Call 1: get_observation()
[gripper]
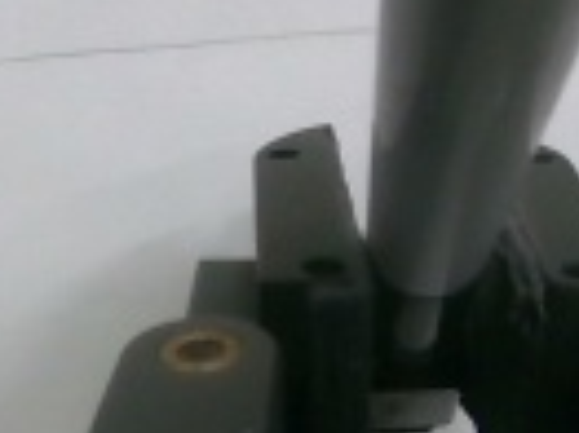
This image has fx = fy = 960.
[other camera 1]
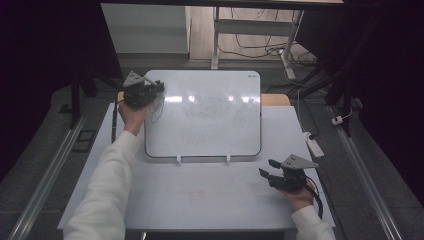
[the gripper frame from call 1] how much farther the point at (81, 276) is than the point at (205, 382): 36 mm.
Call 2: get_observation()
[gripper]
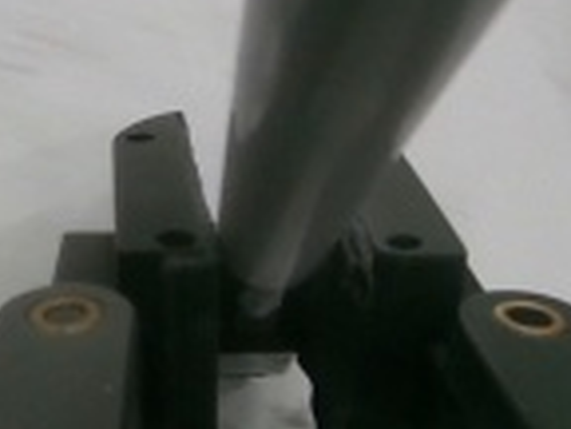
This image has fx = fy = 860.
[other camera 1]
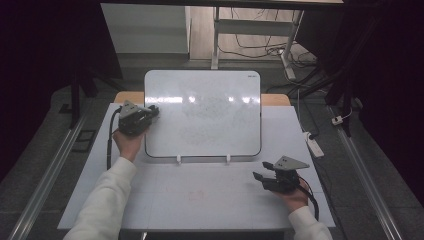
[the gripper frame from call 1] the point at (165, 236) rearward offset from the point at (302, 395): 29 mm.
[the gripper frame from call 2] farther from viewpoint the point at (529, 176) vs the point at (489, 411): The point at (529, 176).
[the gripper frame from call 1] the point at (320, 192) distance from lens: 100 mm.
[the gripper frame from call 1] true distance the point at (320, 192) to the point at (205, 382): 32 mm.
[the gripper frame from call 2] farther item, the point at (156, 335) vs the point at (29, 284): The point at (29, 284).
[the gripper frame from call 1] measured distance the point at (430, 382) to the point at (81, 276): 41 mm.
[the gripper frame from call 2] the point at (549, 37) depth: 169 mm.
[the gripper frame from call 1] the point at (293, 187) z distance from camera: 102 mm.
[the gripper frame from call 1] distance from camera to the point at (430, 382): 99 mm.
